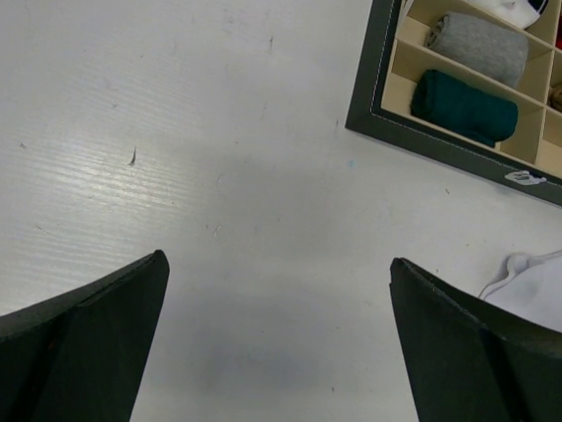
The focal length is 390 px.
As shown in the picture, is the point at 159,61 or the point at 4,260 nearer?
the point at 4,260

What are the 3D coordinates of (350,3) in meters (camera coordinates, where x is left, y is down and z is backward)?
(-0.061, -0.183, -0.342)

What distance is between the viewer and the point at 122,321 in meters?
0.113

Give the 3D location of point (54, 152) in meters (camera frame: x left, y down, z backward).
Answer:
(0.155, -0.040, -0.269)

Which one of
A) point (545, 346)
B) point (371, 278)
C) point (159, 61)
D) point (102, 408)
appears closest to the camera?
point (545, 346)

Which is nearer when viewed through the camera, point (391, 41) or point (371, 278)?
point (391, 41)

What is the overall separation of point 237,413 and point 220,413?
0.52 inches

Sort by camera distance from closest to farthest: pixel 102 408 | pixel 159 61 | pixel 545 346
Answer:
pixel 545 346 → pixel 102 408 → pixel 159 61

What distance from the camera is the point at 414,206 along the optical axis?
1.153ft

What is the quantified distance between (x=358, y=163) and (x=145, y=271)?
0.243m

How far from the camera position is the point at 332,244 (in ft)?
1.069

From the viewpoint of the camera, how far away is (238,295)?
30.1 centimetres

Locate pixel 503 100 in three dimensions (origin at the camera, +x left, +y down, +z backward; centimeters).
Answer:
(-19.6, -9.8, -33.5)

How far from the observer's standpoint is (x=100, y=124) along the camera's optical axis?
0.913 feet

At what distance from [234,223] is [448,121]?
0.195 metres

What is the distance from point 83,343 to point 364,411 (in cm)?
29.9

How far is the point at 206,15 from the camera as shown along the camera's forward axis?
30.4 centimetres

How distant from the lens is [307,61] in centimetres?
32.7

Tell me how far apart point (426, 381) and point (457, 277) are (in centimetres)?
28.5

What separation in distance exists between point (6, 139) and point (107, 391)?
22.8 centimetres

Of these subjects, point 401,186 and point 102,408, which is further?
point 401,186

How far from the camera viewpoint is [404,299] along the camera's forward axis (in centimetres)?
13.0

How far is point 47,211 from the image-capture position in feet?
0.873
